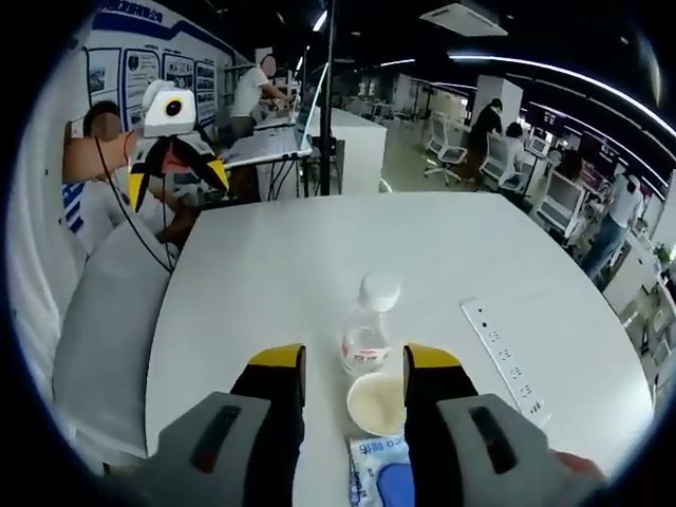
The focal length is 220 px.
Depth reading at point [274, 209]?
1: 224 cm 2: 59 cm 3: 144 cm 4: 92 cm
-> 2
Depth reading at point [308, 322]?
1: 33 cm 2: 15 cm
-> 1
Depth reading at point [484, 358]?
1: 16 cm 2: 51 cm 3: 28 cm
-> 3
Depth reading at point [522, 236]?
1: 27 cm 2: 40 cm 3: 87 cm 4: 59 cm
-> 4
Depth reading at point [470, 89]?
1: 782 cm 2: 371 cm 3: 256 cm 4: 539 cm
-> 2
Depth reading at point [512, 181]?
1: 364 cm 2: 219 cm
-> 2
